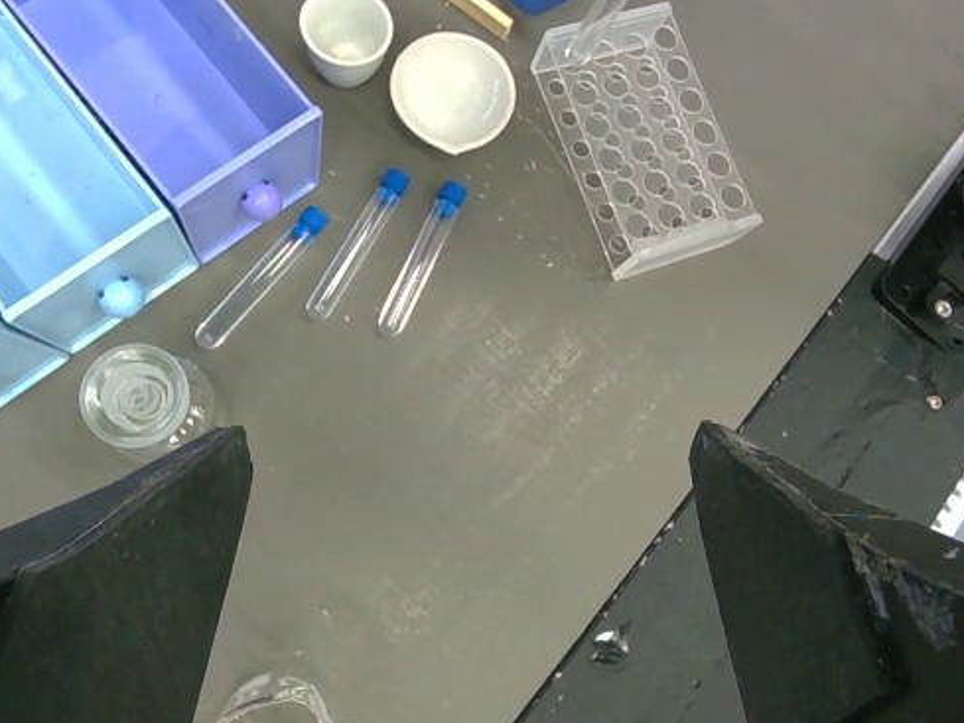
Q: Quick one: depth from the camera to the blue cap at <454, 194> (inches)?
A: 15.8 in
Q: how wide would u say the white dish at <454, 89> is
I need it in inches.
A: 2.6 in
